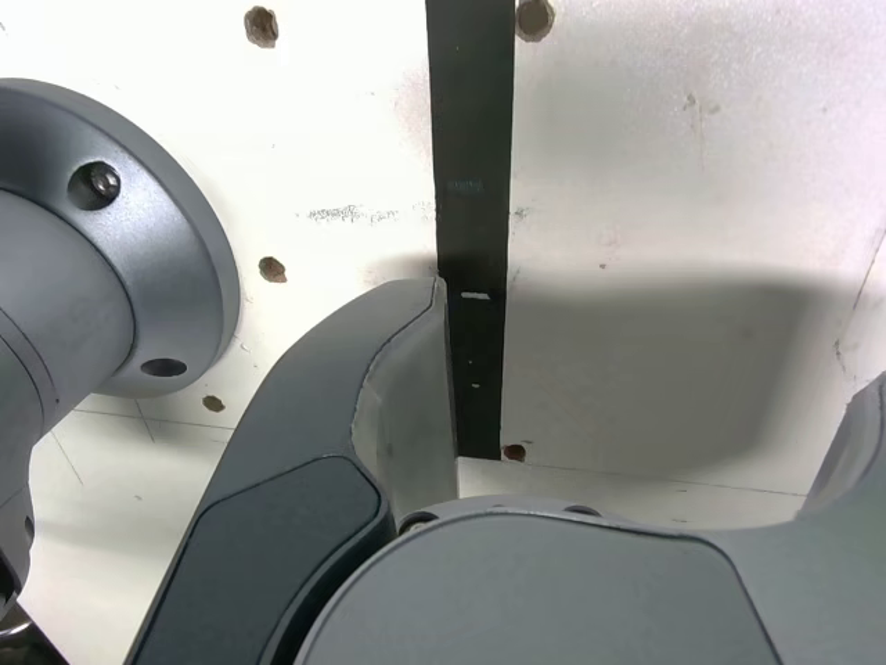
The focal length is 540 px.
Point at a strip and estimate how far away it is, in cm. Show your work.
Position in the image: (471, 208)
Edge pixels: (436, 229), (507, 229)
Apparent span = 507 - 436 = 71 px
Actual span ≈ 1.9 cm
Distance = focal length * actual span / apparent span = 540 * 1.9 / 71 = 14.5 cm
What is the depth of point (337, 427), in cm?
8.0
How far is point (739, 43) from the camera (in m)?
0.114
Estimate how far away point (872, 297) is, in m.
0.140
